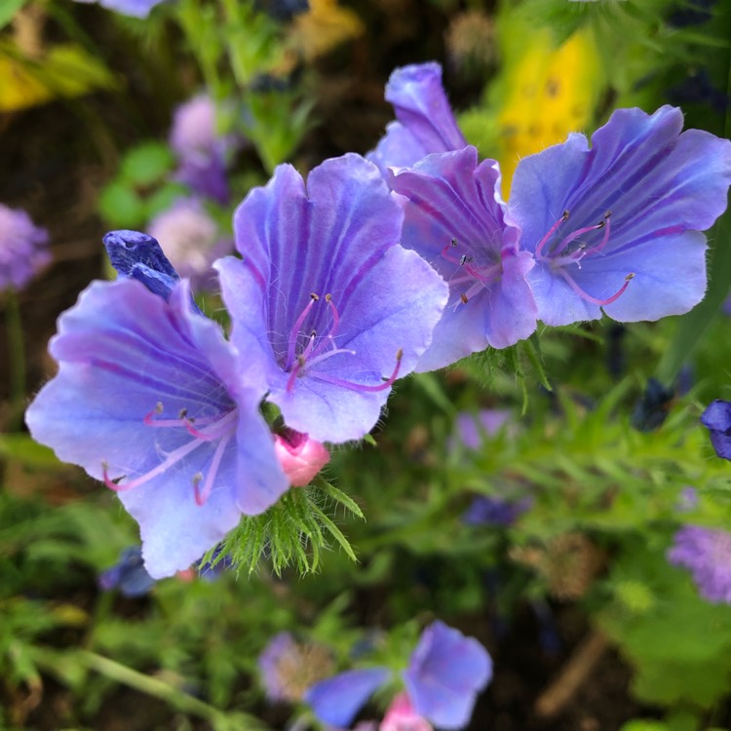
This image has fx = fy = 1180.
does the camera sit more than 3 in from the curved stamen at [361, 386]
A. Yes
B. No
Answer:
A
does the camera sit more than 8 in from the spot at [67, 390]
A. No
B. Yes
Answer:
A
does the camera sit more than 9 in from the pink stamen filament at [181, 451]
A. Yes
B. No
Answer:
B
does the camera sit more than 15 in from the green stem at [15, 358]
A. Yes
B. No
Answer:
B
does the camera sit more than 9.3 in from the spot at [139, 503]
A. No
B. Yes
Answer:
A
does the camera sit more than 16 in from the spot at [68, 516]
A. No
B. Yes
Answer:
A
